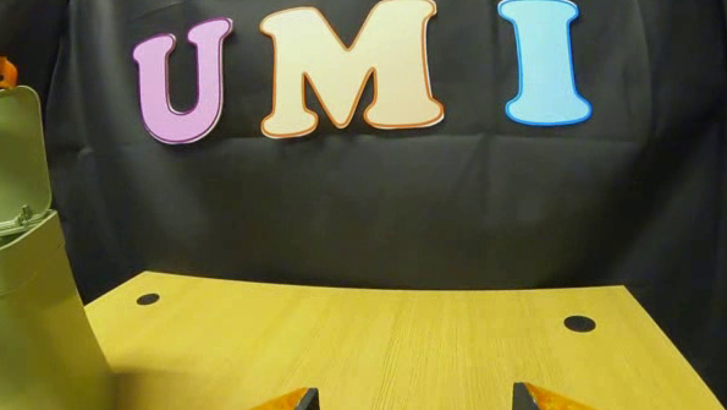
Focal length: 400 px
* **measured depth of the bare wooden table at [392, 345] (centimetres):** 56.2
* **more remote of the spot at [451, 371] and the spot at [723, 132]:** spot at [723, 132]
* **the spot at [148, 290] depth (centimetres):** 80.0
* **depth at the spot at [676, 121] (centimetres):** 62.1
* **depth reading for the spot at [527, 251] (centimetres):** 73.7
* **the spot at [269, 83] depth value (centimetres):** 77.4
* **distance camera to the spot at [555, 263] (centimetres):** 73.3
